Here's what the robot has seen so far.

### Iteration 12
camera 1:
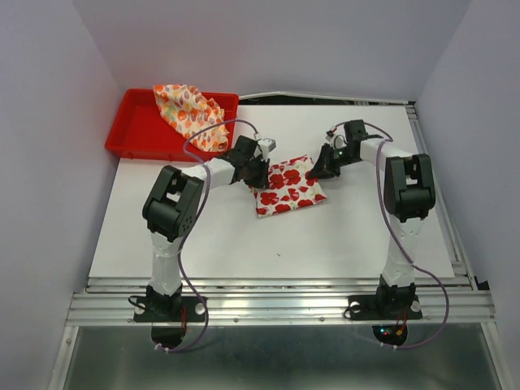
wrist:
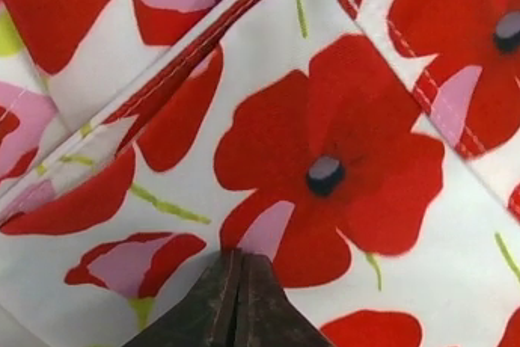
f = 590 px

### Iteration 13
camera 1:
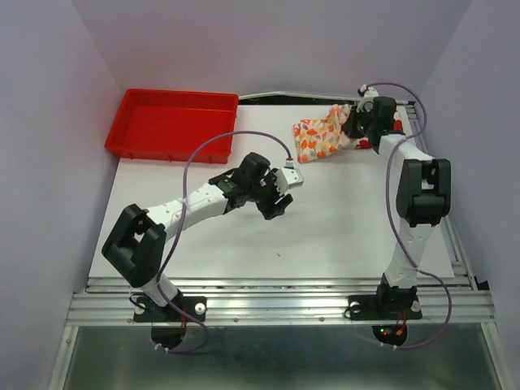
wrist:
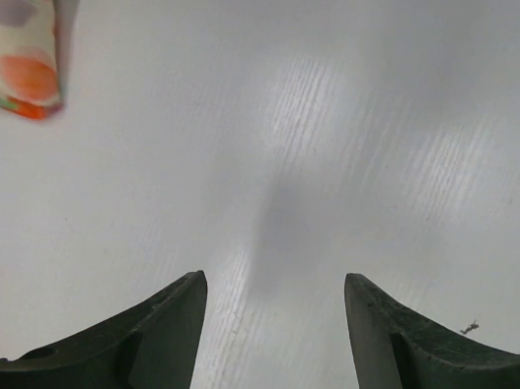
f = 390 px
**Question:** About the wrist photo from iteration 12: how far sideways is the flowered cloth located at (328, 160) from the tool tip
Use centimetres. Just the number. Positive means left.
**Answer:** -2

